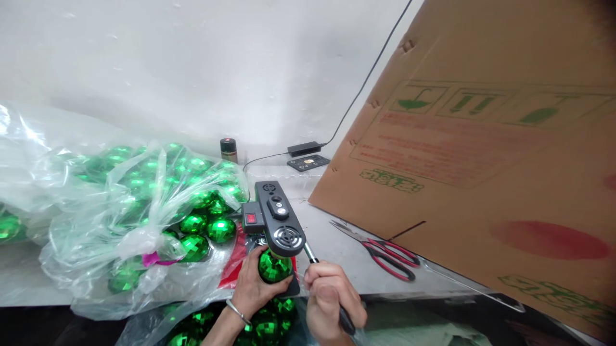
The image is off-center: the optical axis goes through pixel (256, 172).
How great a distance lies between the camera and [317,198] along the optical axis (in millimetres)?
476

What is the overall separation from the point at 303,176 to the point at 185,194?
353 mm

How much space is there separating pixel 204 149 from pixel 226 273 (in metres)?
0.614

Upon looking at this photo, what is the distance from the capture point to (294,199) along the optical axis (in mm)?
549

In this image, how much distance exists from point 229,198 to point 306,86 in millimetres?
593

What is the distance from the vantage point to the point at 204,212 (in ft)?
1.423

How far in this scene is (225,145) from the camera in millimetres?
569

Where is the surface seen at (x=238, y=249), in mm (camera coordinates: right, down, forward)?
(-43, 248, 367)

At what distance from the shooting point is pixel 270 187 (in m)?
0.284

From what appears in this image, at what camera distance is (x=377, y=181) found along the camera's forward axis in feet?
1.143

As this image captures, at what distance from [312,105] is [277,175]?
0.414m

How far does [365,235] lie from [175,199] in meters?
0.523

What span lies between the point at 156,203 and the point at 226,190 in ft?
0.504

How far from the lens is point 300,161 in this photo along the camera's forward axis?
21.21 inches

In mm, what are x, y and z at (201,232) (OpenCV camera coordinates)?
(-145, 208, 394)

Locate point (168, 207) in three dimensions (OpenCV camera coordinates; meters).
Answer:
(-0.191, 0.097, 0.323)

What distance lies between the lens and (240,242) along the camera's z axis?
382mm

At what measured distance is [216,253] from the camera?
1.224 ft
